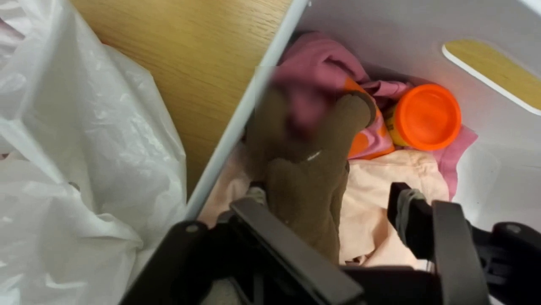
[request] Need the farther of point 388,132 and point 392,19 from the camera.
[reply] My answer is point 388,132.
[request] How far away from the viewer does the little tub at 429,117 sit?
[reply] 0.243 m, roughly.
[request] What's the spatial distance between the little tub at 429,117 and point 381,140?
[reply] Looks like 0.039 m.
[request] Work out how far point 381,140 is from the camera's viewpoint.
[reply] 0.252 m.
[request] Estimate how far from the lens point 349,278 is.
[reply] Around 0.078 m.
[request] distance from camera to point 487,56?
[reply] The depth is 0.303 m.
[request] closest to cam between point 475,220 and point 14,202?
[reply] Point 14,202 is in front.
